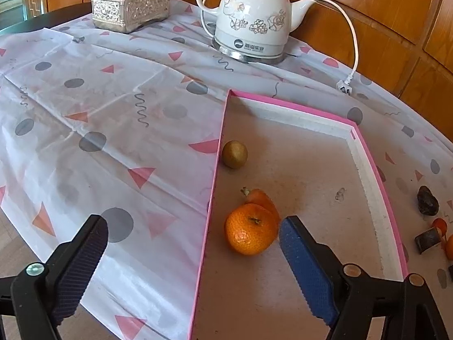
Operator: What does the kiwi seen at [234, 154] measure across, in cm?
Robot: Approximately 2.5cm.
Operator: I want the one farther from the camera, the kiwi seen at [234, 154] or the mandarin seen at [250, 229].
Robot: The farther one is the kiwi.
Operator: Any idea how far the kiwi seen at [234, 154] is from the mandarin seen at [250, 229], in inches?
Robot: Best guess: 3.4in.
